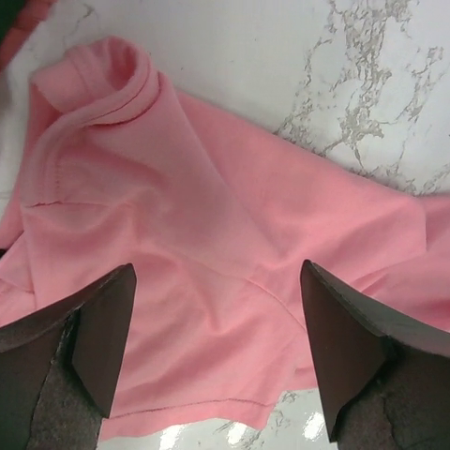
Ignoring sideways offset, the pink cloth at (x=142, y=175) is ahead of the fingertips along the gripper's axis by 31 millimetres.
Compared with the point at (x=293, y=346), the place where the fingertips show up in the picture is higher.
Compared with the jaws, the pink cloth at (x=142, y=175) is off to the left.
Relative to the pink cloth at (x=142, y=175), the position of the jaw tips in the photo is lower.
